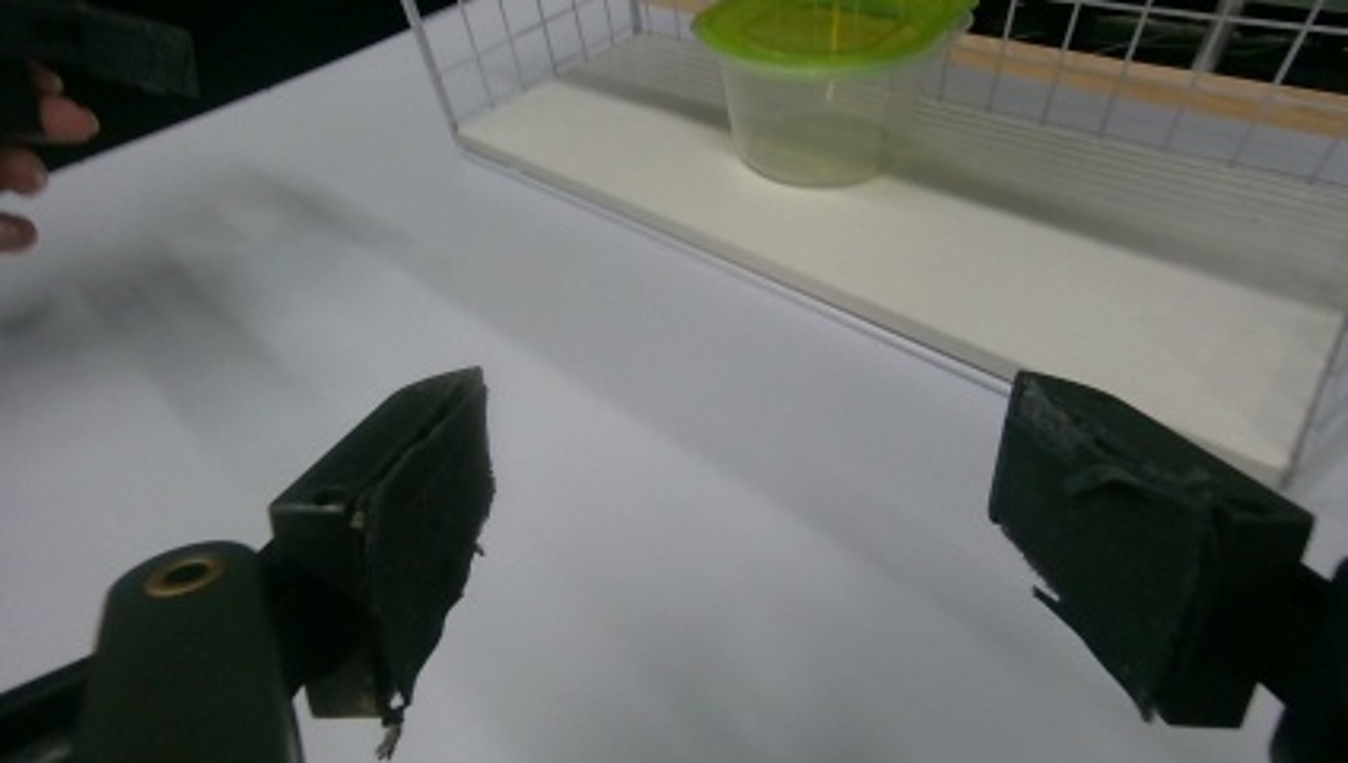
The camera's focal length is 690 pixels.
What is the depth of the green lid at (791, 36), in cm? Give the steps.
Physical span ≈ 9.3 cm
Edges: (701, 36), (942, 36)
Span in pixels = 942 - 701 = 241 px
Distance from the camera = focal length × physical span / span in pixels = 690 × 9.3 / 241 = 26.6 cm
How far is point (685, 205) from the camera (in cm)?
31.1
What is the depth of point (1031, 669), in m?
0.17
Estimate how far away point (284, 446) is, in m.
0.25
